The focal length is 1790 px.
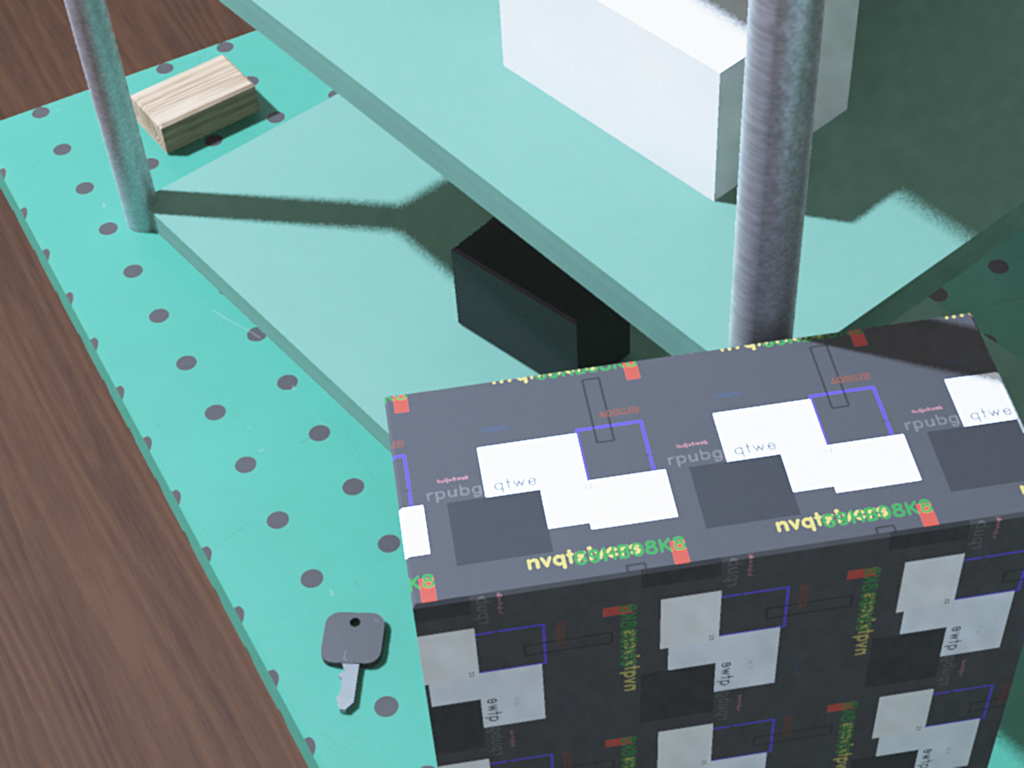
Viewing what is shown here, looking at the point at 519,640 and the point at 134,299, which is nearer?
the point at 519,640

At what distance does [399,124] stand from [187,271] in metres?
0.26

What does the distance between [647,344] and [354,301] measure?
124mm

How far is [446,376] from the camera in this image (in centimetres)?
71.3

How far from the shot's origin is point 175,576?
179.1 centimetres

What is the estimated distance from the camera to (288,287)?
0.75 meters

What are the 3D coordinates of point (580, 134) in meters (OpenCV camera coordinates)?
(0.020, -0.074, 0.531)

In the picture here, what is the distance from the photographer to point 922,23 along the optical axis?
0.56 meters

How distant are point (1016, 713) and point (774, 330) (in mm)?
244

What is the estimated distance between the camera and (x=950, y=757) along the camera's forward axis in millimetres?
467

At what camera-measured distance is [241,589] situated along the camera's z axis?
66.2 centimetres

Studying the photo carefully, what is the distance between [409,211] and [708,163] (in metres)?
0.30

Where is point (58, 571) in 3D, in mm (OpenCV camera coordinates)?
(-458, 189, 1802)

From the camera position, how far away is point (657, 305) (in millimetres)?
482

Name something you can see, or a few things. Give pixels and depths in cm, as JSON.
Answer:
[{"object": "key", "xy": [352, 649], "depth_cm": 63.8}]

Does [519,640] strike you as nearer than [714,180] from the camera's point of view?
Yes

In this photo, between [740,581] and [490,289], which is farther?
[490,289]

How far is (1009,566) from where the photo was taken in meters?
0.41
